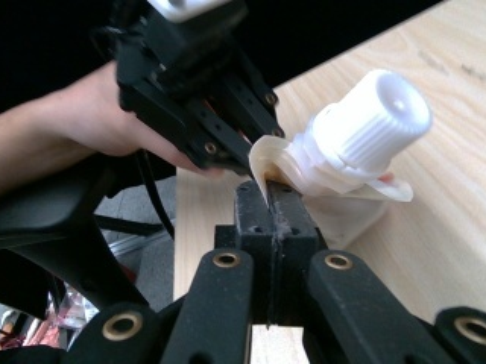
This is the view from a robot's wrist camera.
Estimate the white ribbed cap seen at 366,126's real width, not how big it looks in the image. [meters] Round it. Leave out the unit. 0.02
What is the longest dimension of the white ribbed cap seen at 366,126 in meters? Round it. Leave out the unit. 0.03
